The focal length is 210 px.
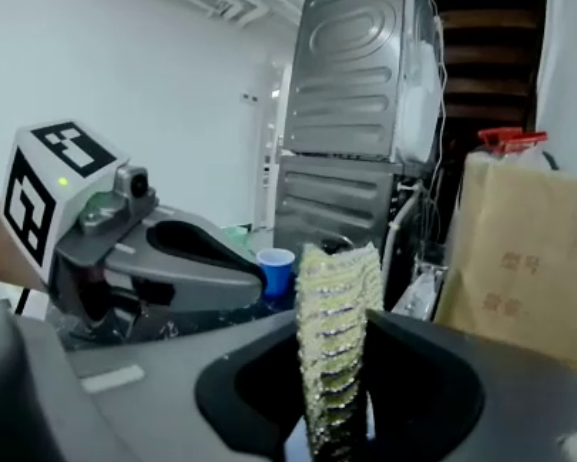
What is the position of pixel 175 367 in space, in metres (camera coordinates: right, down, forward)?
(-0.031, 0.036, 0.054)

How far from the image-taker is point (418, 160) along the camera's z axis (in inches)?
22.78

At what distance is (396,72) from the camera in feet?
1.494

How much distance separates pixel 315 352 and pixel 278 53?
2911 millimetres

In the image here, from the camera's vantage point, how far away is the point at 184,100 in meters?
1.708

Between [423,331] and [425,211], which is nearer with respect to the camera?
[423,331]

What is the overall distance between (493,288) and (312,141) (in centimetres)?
67.3

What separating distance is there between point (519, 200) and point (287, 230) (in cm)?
77.6

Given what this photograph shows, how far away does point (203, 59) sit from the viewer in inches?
65.16

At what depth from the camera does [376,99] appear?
51.6cm

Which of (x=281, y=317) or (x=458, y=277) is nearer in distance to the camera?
(x=281, y=317)

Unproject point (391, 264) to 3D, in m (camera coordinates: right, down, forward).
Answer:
(0.307, 0.110, 0.605)

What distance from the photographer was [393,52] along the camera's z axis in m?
0.444

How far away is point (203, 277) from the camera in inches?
5.47

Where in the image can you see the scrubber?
(336,308)

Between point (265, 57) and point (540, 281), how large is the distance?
9.216 ft

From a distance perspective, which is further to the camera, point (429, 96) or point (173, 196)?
point (173, 196)

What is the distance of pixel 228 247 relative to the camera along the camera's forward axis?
0.580 feet
